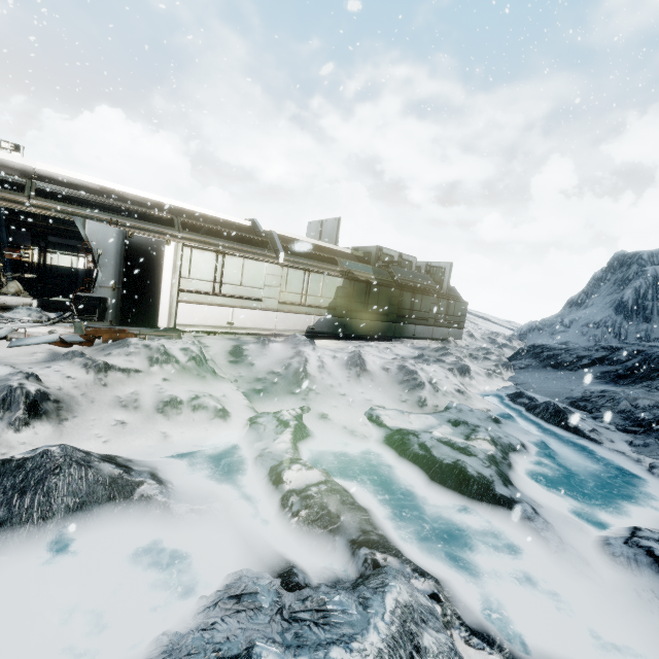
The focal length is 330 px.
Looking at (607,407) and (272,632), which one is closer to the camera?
(272,632)

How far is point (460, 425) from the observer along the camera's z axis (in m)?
7.84

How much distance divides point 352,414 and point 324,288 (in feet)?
23.7

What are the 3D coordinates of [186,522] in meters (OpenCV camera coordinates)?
(-1.70, 2.30, 3.92)

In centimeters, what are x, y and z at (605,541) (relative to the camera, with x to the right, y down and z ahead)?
(378, 289, 450)

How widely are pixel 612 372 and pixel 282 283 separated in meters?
15.2

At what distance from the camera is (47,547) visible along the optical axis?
337 centimetres

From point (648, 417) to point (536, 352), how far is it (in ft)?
33.1

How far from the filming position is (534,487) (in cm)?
593

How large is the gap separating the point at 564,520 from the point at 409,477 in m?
2.30

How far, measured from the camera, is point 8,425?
15.1 ft

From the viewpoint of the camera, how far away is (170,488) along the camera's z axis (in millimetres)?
4355

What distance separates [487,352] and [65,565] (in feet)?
60.7

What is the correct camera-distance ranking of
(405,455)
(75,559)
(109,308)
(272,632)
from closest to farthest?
(272,632) < (75,559) < (405,455) < (109,308)

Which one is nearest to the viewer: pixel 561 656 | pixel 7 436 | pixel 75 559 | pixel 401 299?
pixel 561 656

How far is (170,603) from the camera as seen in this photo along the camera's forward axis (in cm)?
310

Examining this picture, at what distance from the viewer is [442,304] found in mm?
19891

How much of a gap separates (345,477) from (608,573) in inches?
142

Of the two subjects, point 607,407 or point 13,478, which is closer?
point 13,478

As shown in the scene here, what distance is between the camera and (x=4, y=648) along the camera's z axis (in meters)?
2.59

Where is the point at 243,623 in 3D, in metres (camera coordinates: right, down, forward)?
(-0.65, 2.22, 2.49)

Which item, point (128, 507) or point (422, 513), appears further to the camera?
point (422, 513)

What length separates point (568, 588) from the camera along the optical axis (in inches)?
150
